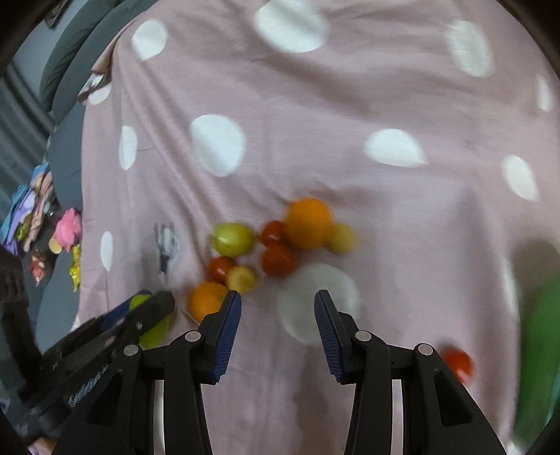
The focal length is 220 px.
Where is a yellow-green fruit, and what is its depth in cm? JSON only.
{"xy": [233, 240], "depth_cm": 19.3}
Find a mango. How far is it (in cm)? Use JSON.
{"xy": [152, 333], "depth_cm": 12.7}
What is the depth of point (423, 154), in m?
0.181
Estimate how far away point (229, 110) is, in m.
0.190
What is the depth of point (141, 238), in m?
0.245
